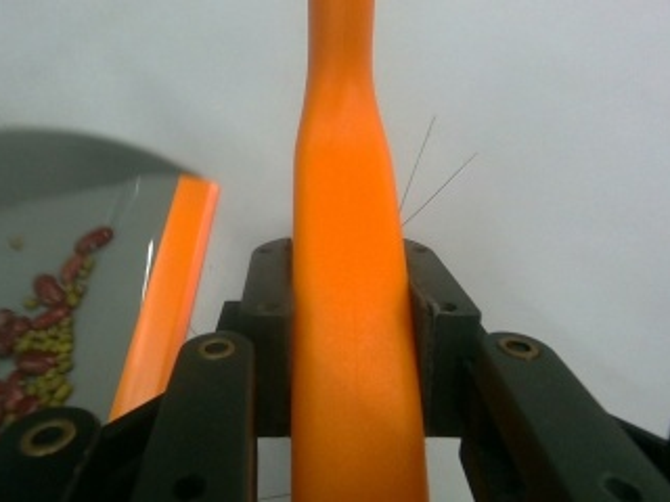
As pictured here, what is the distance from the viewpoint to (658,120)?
0.210m

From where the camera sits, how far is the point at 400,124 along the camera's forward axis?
207mm

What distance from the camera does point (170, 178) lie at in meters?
0.191

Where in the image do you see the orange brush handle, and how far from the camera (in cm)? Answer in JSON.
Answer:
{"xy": [352, 314], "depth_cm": 8.4}

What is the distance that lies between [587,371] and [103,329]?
16.7 cm

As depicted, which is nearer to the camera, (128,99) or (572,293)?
(572,293)

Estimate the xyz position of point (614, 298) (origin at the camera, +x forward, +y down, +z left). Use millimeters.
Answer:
(168, 17, -98)

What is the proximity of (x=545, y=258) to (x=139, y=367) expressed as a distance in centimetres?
15.0

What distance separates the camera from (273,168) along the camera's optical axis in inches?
7.66

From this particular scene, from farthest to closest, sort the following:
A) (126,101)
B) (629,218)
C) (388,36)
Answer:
(388,36) → (126,101) → (629,218)

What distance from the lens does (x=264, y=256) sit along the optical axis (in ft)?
0.337

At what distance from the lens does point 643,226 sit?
0.183 m

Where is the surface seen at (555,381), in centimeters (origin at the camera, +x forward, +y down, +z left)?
(6.5, 1.8, -3.0)

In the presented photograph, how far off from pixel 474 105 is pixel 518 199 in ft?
0.175

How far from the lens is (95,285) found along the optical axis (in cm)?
16.7

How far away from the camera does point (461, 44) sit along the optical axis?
0.233 m

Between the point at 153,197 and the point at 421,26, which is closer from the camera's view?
the point at 153,197

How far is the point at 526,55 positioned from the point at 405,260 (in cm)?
18.7
